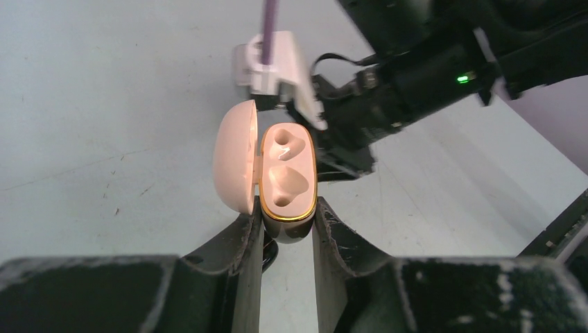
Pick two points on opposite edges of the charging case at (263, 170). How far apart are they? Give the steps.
True size ≈ 4.2 cm
Edge pixels: (215, 145), (316, 197)
Size in the image = √((316 − 215)² + (197 − 145)²) = 114 px
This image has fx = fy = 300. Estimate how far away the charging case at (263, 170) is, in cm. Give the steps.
Distance = focal length × true size ÷ size in the image = 300 × 4.2 ÷ 114 = 11.1 cm
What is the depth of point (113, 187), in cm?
28.9
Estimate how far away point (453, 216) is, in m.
0.404
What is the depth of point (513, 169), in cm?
51.1
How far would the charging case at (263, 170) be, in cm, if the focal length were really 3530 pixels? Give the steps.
Distance = focal length × true size ÷ size in the image = 3530 × 4.2 ÷ 114 = 130.1 cm
